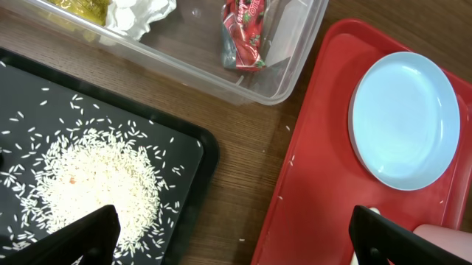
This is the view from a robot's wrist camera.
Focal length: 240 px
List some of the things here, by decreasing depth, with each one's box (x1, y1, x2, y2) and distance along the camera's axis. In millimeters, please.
light blue plate: [350, 52, 460, 191]; 337 mm
red tray: [251, 19, 472, 265]; 302 mm
black tray: [0, 49, 219, 264]; 263 mm
clear plastic container: [0, 0, 328, 105]; 261 mm
red snack wrapper: [222, 0, 266, 71]; 247 mm
white rice pile: [22, 129, 167, 255]; 229 mm
crumpled white wrapper: [100, 0, 176, 45]; 213 mm

